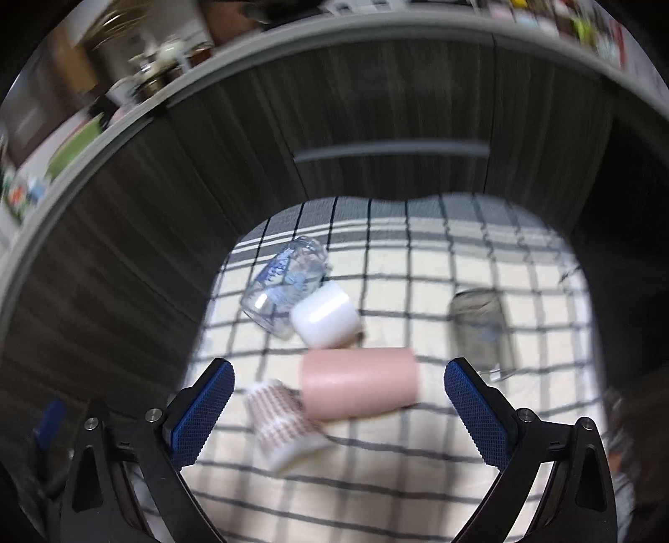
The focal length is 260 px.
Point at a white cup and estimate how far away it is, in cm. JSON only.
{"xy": [326, 320], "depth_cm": 25.7}
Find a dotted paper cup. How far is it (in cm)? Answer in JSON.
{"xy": [284, 422], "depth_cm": 20.8}
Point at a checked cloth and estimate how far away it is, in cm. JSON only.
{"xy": [376, 480], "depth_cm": 20.6}
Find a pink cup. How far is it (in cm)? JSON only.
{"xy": [360, 389], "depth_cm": 20.7}
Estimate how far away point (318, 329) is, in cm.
25.6
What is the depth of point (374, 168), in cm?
70.7
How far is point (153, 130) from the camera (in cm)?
53.9
